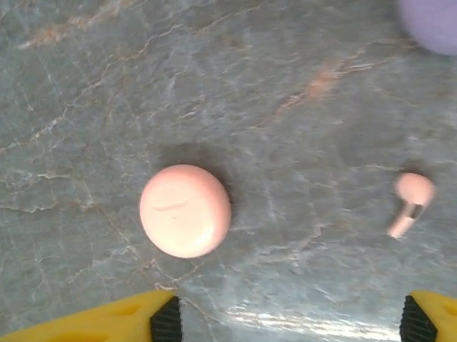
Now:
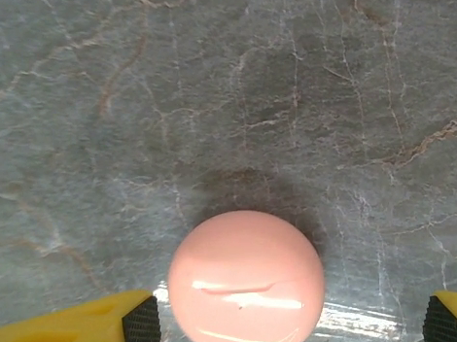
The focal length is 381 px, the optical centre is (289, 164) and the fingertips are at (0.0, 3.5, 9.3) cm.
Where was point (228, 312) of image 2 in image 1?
[169, 221]
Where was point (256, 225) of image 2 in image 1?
[182, 170]
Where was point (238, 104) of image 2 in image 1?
[174, 105]
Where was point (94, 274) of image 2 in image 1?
[111, 219]
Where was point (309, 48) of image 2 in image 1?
[205, 67]
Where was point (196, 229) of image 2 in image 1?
[154, 177]
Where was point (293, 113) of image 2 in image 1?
[203, 106]
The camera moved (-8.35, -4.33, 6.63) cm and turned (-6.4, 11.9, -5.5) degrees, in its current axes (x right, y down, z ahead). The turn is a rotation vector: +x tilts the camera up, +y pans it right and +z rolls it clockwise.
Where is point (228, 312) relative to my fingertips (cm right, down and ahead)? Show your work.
Same point in image 1: (169, 221)
Lens distortion: small
With the camera's turn undone = (169, 221) rotated by (6.4, -11.9, 5.5) degrees = (73, 165)
Disparity in x = 73 - 228 = -155 px
Pixels from centre = 73 - 289 = -216 px
Depth = (focal length · move right - pixels from centre · move ahead) / disparity = (381 · (-8.35) - (-216) · 6.63) / (-155) = (-3181.35 - (-1432.08)) / (-155) = -1749.27 / (-155) = 11.3 cm
Right of the camera = (x - centre x) · depth / focal length = (228 - 289) · 11.3 / 381 = -1.8 cm
Down from the camera = (y - centre y) · depth / focal length = (312 - 164) · 11.3 / 381 = 4.4 cm
From the fingertips = (right, down, depth) - fingertips = (-1.8, 4.4, 11.3) - (0.0, 3.5, 9.3) = (-1.8, 0.9, 2.0) cm
Between the fingers? maybe
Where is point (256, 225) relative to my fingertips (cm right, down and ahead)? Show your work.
Same point in image 1: (182, 170)
Lens distortion: small
With the camera's turn undone = (182, 170) rotated by (6.4, -11.9, 5.5) degrees = (91, 111)
Disparity in x = 91 - 256 = -165 px
Pixels from centre = 91 - 289 = -198 px
Depth = (focal length · move right - pixels from centre · move ahead) / disparity = (381 · (-8.35) - (-198) · 6.63) / (-165) = (-3181.35 - (-1312.74)) / (-165) = -1868.61 / (-165) = 11.3 cm
Right of the camera = (x - centre x) · depth / focal length = (256 - 289) · 11.3 / 381 = -1.0 cm
Down from the camera = (y - centre y) · depth / focal length = (225 - 164) · 11.3 / 381 = 1.8 cm
From the fingertips = (right, down, depth) - fingertips = (-1.0, 1.8, 11.3) - (0.0, 3.5, 9.3) = (-1.0, -1.7, 2.0) cm
Between the fingers? no
